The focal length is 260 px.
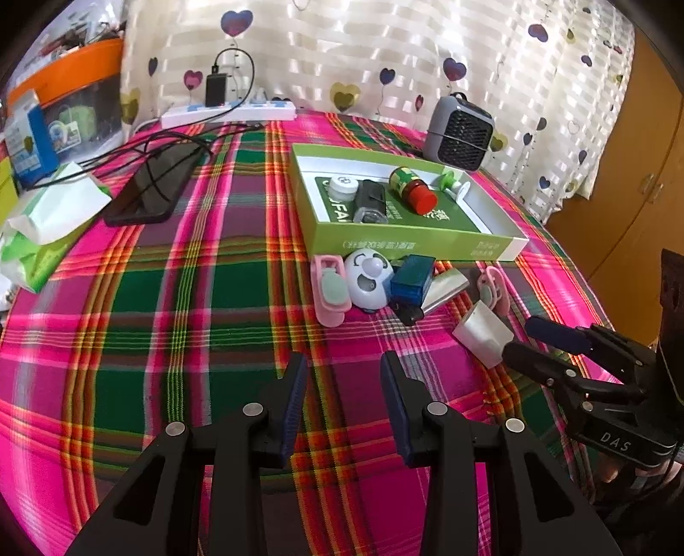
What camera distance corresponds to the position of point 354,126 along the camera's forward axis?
458 millimetres

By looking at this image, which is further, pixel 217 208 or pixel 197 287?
pixel 217 208

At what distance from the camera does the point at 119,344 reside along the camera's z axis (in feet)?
0.374

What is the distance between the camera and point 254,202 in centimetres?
21.9

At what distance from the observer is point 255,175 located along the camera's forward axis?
24.9 cm

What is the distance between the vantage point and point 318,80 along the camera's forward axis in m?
0.431

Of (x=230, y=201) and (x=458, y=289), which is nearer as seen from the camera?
(x=458, y=289)

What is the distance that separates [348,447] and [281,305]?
0.092 m

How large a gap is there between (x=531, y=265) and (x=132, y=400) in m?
0.402

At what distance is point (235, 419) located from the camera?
70mm

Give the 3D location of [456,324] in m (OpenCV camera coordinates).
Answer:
(0.085, 0.025, 0.181)

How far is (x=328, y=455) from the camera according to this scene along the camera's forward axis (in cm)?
11.0

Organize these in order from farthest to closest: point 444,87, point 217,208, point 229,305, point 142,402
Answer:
point 444,87 > point 217,208 > point 229,305 > point 142,402

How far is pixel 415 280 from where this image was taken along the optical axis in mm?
162

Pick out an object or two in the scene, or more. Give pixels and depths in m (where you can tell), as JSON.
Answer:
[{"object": "white round gadget", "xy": [370, 278], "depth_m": 0.165}, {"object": "green box tray", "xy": [411, 248], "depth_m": 0.199}, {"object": "power strip", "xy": [227, 113], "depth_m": 0.356}, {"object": "grey heater", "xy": [464, 137], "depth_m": 0.340}, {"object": "black phone", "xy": [154, 188], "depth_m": 0.195}, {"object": "tissue pack", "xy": [47, 214]}]

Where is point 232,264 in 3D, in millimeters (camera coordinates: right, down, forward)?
(-75, -18, 170)

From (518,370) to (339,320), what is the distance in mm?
119

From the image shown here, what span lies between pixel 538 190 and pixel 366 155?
87.9 cm
